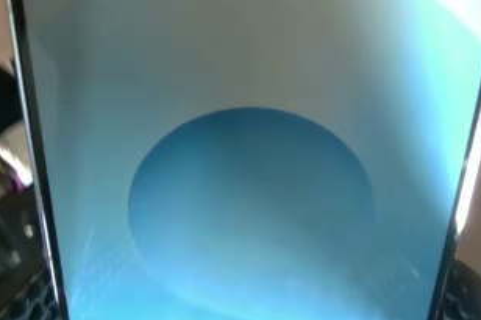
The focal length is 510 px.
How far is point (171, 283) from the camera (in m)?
0.084
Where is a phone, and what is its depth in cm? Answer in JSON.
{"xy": [258, 58], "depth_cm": 7.1}
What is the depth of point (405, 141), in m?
0.075
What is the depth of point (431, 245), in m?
0.082
